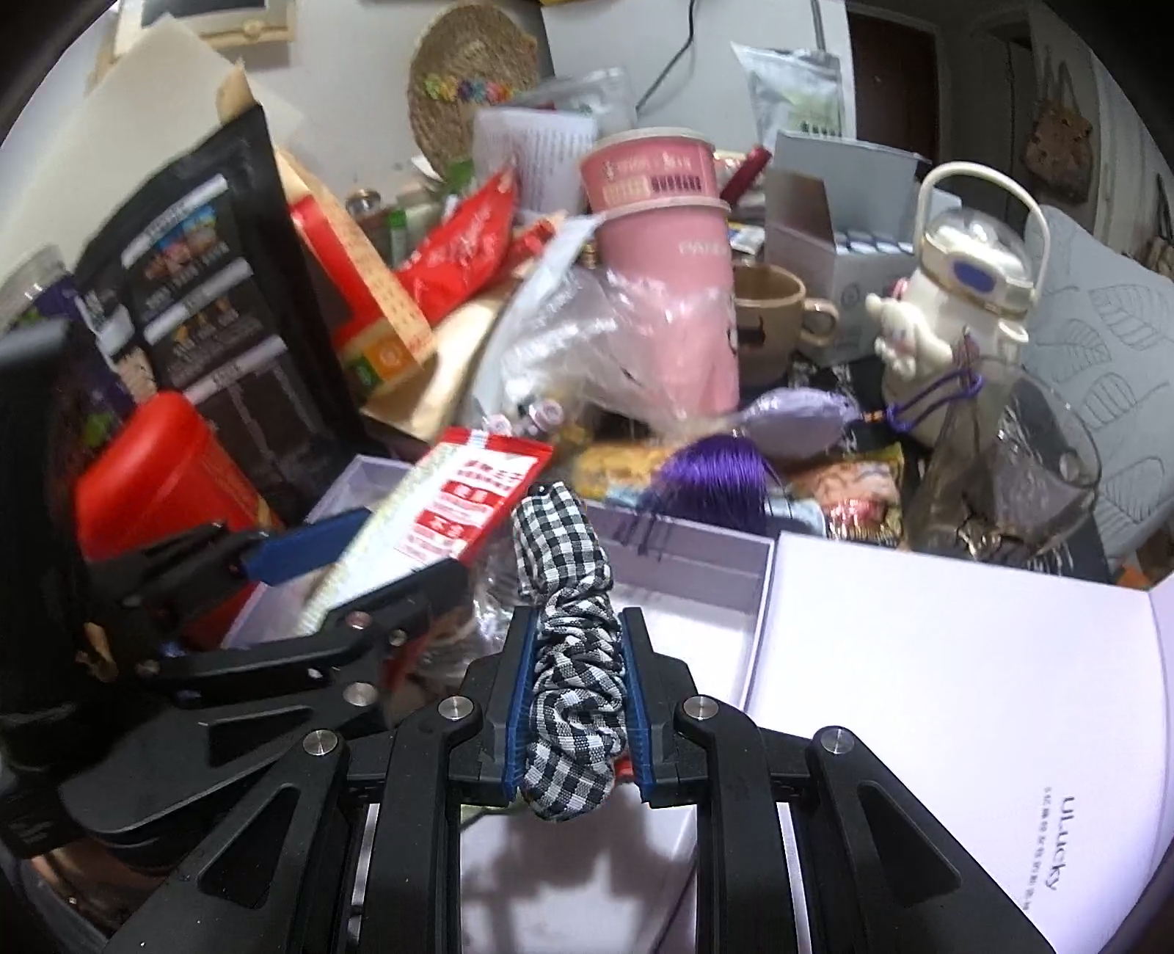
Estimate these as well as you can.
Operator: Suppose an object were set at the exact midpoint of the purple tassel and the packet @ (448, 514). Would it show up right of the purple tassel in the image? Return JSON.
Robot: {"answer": "no"}
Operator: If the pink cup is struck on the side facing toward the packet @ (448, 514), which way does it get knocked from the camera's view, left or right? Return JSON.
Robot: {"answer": "right"}
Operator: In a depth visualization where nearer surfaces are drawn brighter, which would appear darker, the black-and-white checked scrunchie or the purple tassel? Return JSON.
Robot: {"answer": "the purple tassel"}
